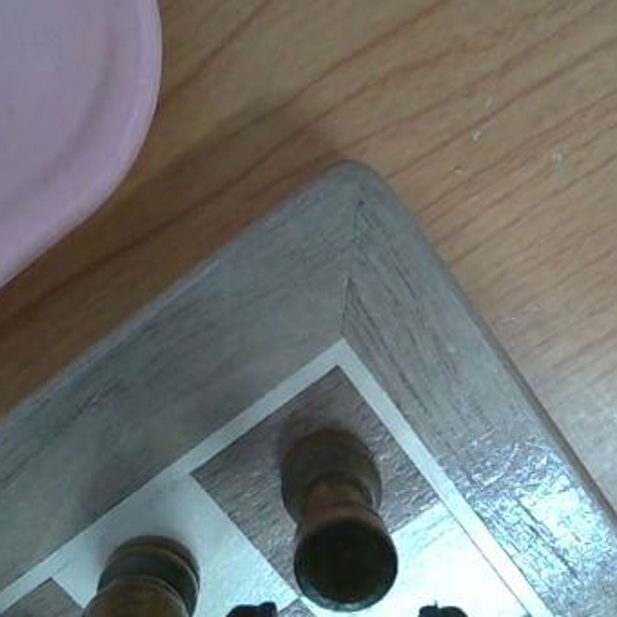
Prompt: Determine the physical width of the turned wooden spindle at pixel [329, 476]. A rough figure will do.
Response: 1 cm

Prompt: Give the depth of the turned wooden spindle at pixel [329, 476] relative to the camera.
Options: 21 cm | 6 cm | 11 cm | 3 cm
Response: 11 cm

